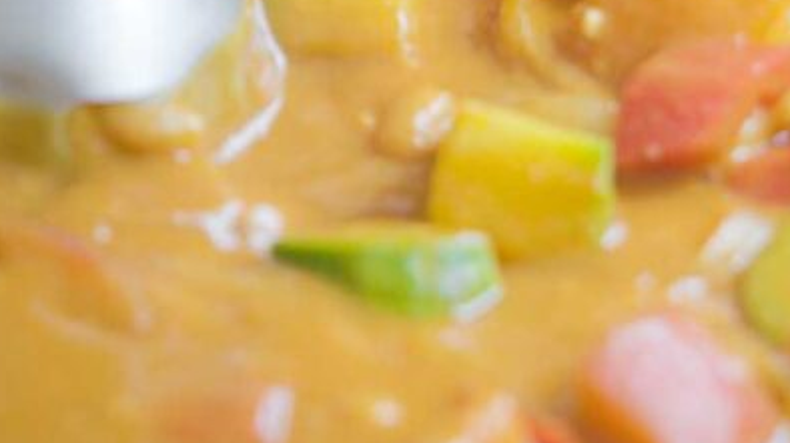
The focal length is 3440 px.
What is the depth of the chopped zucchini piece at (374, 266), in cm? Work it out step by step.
Endpoints: (278, 261), (498, 261)
Physical size ≈ 2.9 cm
Apparent size = 498 − 278 = 220 px
Distance from the camera = focal length × physical size / apparent size = 3440 × 2.9 / 220 = 45.3 cm
